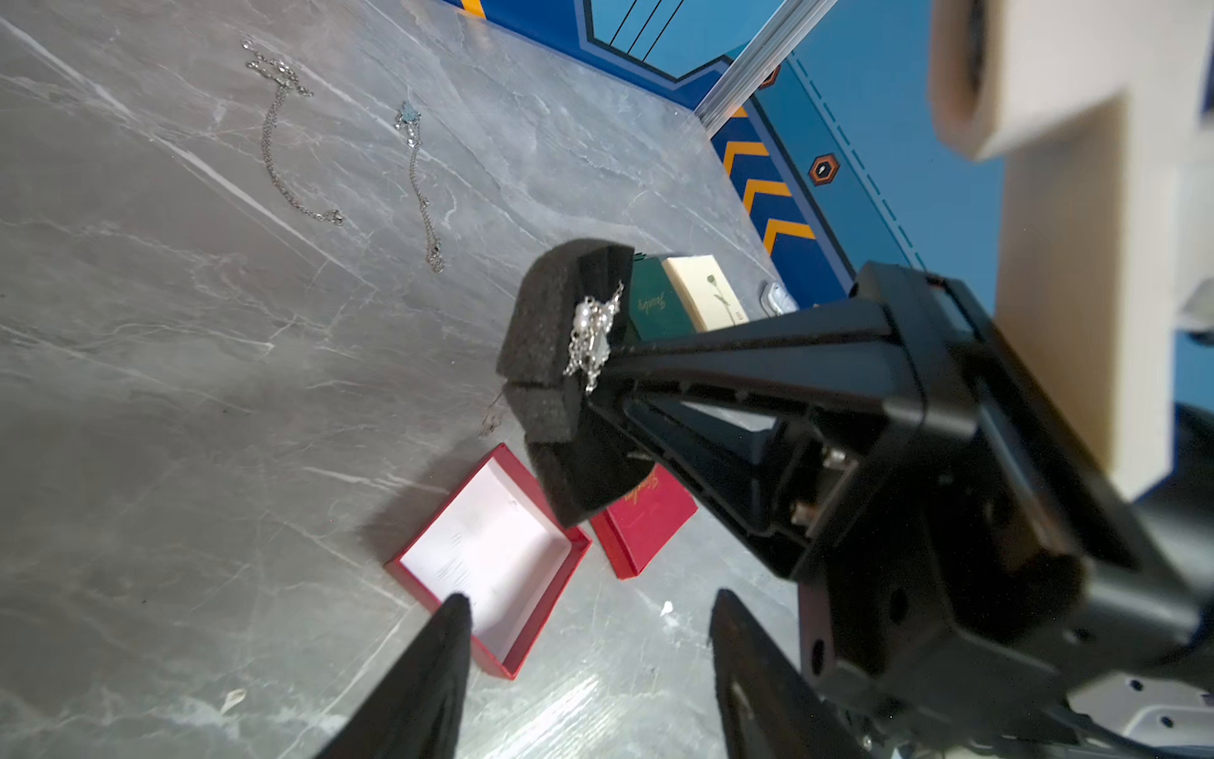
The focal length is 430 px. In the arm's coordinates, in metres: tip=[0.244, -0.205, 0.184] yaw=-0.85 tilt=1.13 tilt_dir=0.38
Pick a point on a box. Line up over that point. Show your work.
Box: at (543, 608)
Spot straight below the gripper: (398, 635)
Gap right in the image: about 0.069 m
Gap up in the image: about 0.012 m
Image right, in the arm's axes = (cos(yaw), sin(yaw)) = (cos(-0.85), sin(-0.85)) = (0.660, -0.751)
Image up, in the arm's axes = (-sin(yaw), cos(yaw)) = (0.751, 0.660)
Move = gap right * image right + gap up * image up = 0.069 * (0.660, -0.751) + 0.012 * (0.751, 0.660) = (0.055, -0.044) m
Target = tip + move = (0.244, -0.205) + (0.055, -0.044) = (0.299, -0.249) m
Length of the move = sqrt(0.055^2 + (-0.044)^2) = 0.070 m
Lined up before the move (within 0.02 m)? 0.070 >= 0.02, so no
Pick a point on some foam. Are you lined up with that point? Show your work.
Foam: at (545, 341)
Spot straight below the gripper: (398, 635)
Gap right in the image: about -0.025 m (measured in the arm's xy plane; from this camera angle, the point appears right of the landing spot)
Gap up in the image: about 0.049 m
Image right, in the arm's axes = (cos(yaw), sin(yaw)) = (cos(-0.85), sin(-0.85)) = (0.660, -0.751)
Image up, in the arm's axes = (-sin(yaw), cos(yaw)) = (0.751, 0.660)
Move = gap right * image right + gap up * image up = -0.025 * (0.660, -0.751) + 0.049 * (0.751, 0.660) = (0.020, 0.051) m
Target = tip + move = (0.244, -0.205) + (0.020, 0.051) = (0.264, -0.154) m
Length of the move = sqrt(0.020^2 + 0.051^2) = 0.055 m
Lined up (within 0.02 m)? 0.055 >= 0.02, so no
